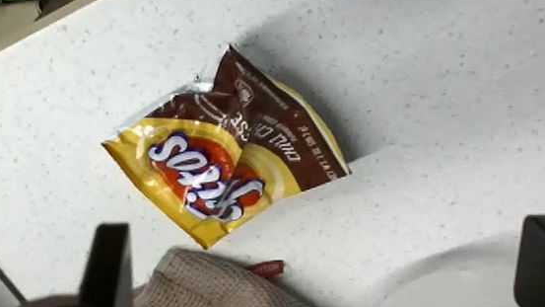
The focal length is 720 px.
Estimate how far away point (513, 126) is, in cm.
46.3
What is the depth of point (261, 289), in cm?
52.5
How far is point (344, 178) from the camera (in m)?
0.497
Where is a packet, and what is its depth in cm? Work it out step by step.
Location: (229, 148)
Endpoints: (160, 207), (302, 99)
Span in pixels = sqrt((302 - 160)^2 + (207 - 99)^2) = 178 px
Actual span: about 11.6 cm
Distance from the camera = focal length * actual span / span in pixels = 720 * 11.6 / 178 = 46.9 cm
